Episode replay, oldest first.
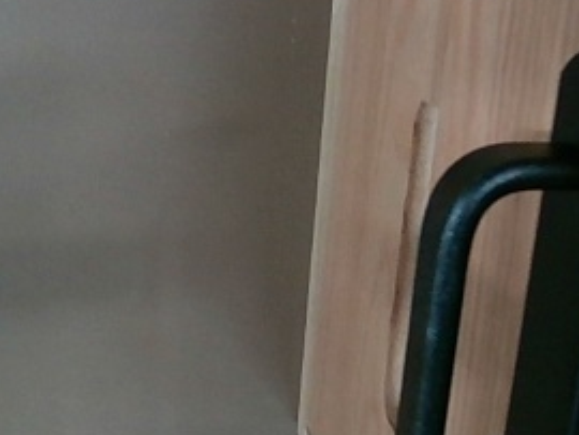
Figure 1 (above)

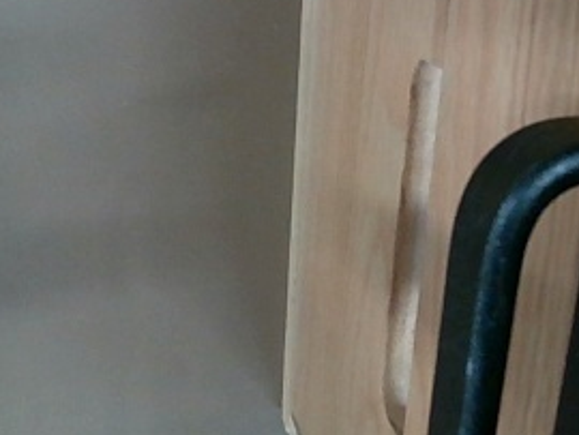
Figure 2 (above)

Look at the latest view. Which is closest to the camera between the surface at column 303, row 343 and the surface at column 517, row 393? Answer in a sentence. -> The surface at column 517, row 393 is closer to the camera.
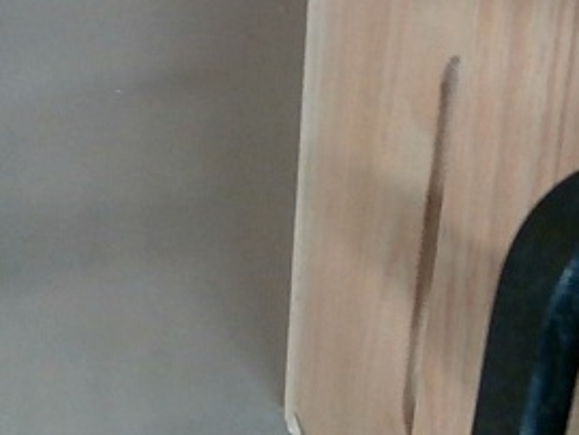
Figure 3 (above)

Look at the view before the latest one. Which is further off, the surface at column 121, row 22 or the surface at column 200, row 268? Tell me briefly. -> Probably the surface at column 200, row 268.
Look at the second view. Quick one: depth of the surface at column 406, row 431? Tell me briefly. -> Estimated at 10.6 in.
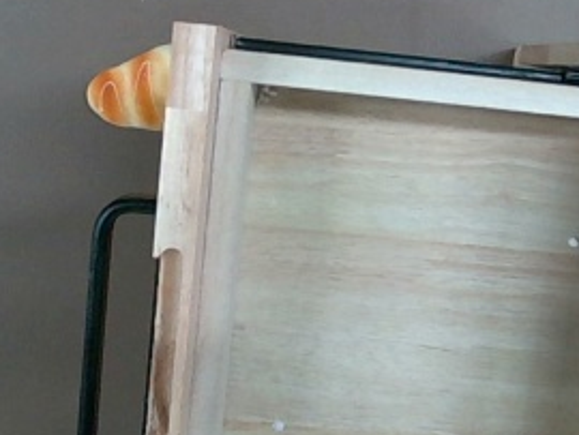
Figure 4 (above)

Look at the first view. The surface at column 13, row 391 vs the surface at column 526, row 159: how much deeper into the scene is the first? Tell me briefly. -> Around 11.2 in deeper.
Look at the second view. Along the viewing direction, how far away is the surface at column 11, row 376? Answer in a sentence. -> The depth is 16.3 in.
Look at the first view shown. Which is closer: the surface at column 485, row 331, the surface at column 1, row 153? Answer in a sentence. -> It looks like the surface at column 485, row 331 is nearer.
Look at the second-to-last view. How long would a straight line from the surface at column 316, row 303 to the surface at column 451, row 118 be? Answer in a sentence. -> That's roughly 6.6 in.
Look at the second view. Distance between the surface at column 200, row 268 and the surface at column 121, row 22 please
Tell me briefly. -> About 5.0 in, straight-line.
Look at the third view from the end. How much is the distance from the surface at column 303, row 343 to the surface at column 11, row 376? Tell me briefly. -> 5.6 in
